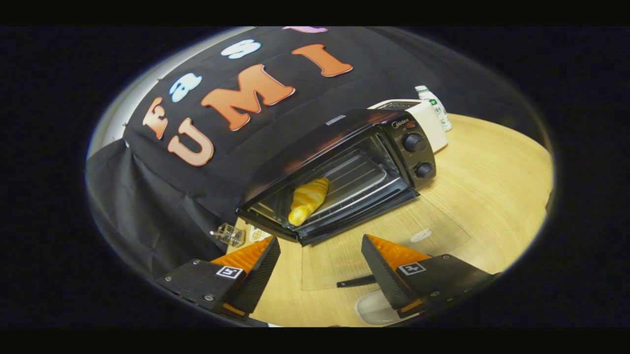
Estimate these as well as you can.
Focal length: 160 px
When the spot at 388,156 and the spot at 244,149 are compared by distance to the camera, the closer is the spot at 388,156.
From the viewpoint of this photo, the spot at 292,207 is 328 millimeters away.
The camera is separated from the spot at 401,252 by 99 millimeters.
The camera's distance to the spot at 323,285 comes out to 251 millimeters.
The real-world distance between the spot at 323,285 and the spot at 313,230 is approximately 144 millimeters.
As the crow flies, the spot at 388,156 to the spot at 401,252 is 186 millimeters.
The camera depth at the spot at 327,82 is 627 millimeters.
